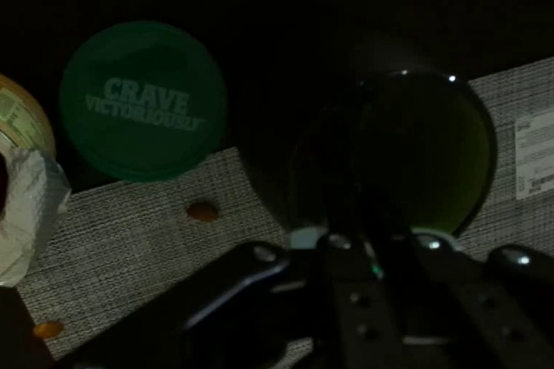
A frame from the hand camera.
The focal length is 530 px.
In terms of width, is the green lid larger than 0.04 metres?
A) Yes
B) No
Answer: A)
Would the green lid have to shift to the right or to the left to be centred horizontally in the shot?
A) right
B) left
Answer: A)
